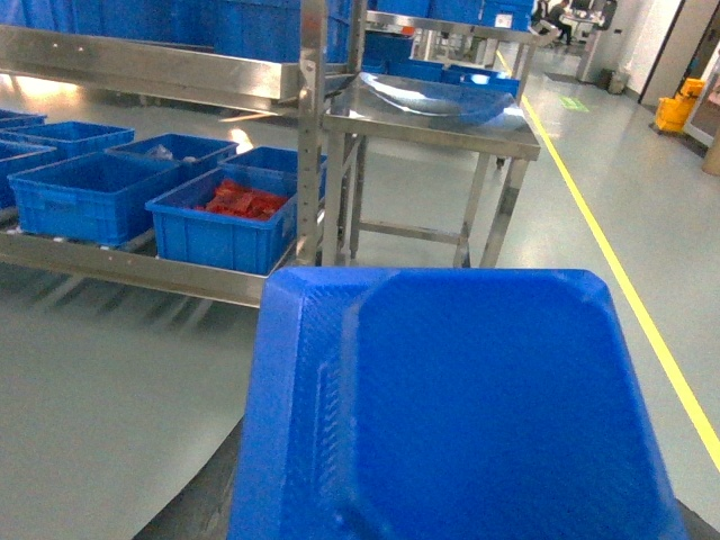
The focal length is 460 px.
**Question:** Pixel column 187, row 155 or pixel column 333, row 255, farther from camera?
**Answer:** Pixel column 187, row 155.

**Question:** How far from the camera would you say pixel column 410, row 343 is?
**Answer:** 0.07 m.

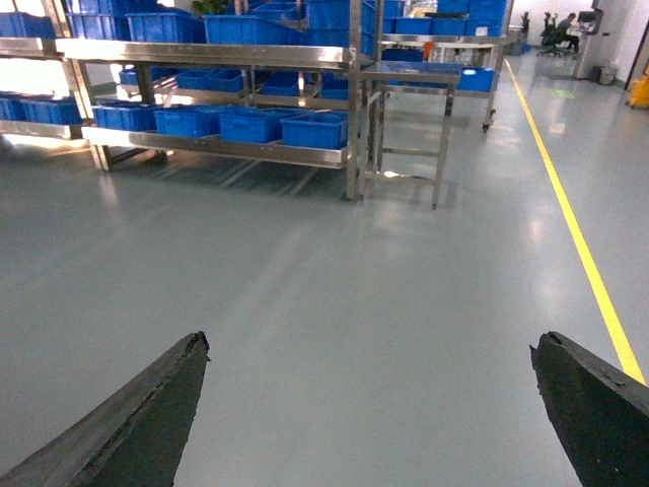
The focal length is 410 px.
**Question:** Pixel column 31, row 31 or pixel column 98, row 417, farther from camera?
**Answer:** Pixel column 31, row 31.

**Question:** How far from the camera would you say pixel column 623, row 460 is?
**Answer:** 0.07 m.

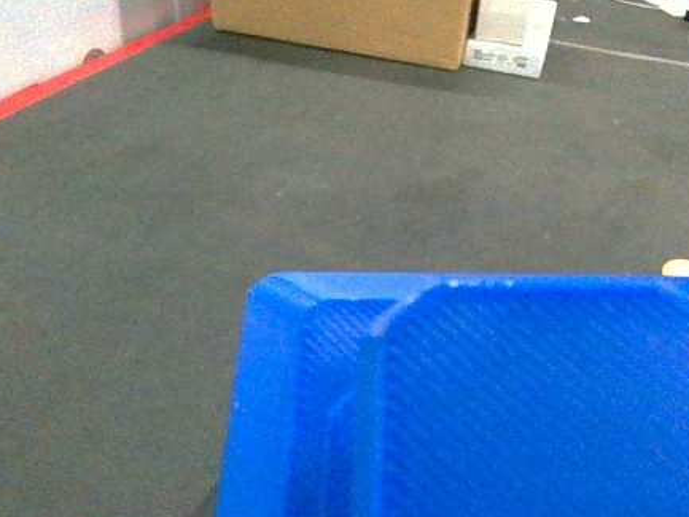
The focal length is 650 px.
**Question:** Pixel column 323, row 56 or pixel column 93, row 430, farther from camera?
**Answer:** Pixel column 323, row 56.

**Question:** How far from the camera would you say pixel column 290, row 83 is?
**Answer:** 1.02 m.

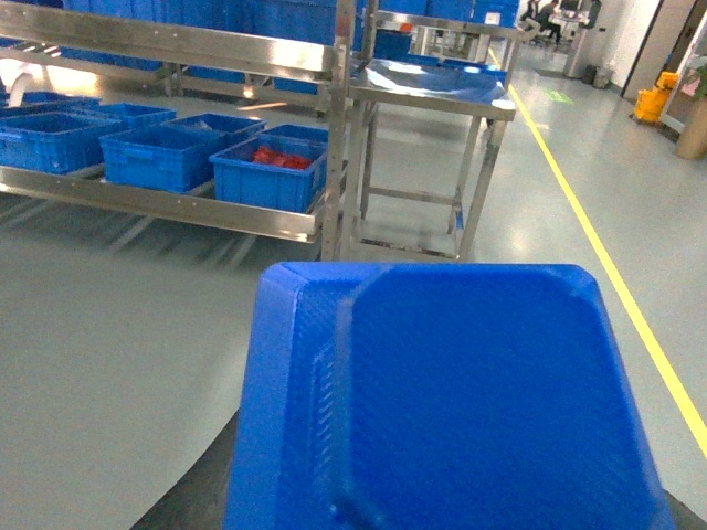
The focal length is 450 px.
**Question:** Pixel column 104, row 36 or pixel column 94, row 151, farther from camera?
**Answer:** Pixel column 94, row 151.

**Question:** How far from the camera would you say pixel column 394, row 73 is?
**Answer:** 1.76 m.

